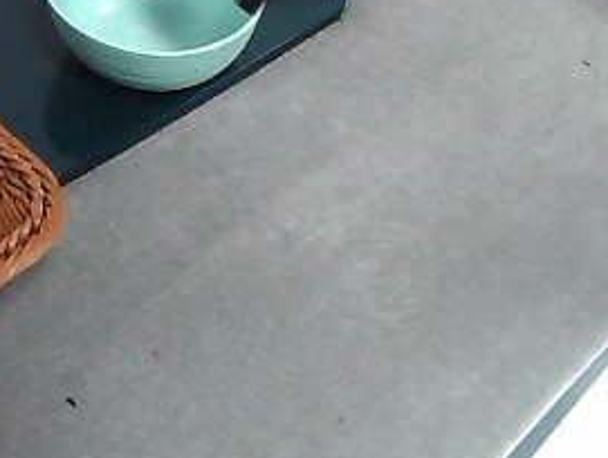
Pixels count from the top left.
[request] Given pixel (x=411, y=34) and pixel (x=133, y=167), return the one farther from the camera.
[reply] Pixel (x=411, y=34)
[request] Given pixel (x=99, y=450) and pixel (x=232, y=176), return the one farther from the camera.
[reply] Pixel (x=232, y=176)
[request] Given pixel (x=48, y=389) and pixel (x=319, y=236), return the one farther from the camera.
[reply] Pixel (x=319, y=236)
[request] What depth would a depth sensor at the camera report for pixel (x=438, y=221)?
[reply] 21.9 in
[request] What is the direct line distance between pixel (x=319, y=236) and pixel (x=438, y=221)?
[reply] 2.7 in
[request] how far between pixel (x=133, y=167) and pixel (x=48, y=389)
[reply] 5.3 in
